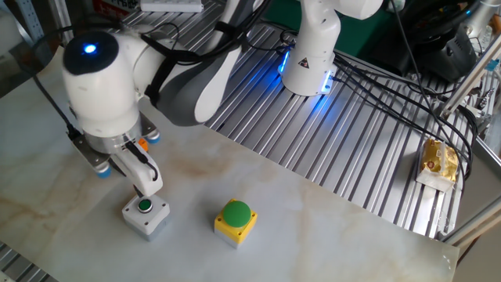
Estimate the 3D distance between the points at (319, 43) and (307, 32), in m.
0.05
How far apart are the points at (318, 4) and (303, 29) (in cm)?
8.1
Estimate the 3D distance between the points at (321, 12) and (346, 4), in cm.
10.9
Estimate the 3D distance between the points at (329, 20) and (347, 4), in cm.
11.0
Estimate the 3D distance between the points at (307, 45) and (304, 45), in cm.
0.9
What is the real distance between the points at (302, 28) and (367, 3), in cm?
20.5
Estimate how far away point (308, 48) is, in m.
1.01
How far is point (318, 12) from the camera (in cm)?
94.5
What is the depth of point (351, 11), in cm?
86.1
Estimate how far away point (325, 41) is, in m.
0.98
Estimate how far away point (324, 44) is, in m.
0.98
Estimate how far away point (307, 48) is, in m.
1.01
